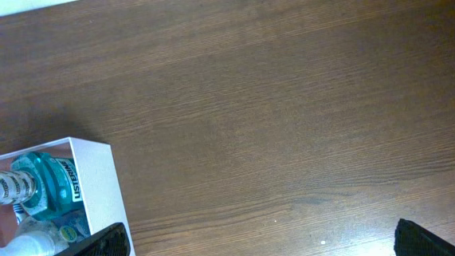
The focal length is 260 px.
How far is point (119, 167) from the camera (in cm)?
40.6
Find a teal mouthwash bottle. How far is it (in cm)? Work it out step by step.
Pixel: (40, 186)
Edge pixels: (41, 153), (41, 219)
Size in pixels = 219 - 153 = 66 px
True size ≈ 7.4 cm
Depth = focal length × true size / size in pixels = 260 × 7.4 / 66 = 29.2 cm
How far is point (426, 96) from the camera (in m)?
0.42
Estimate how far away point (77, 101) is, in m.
0.42
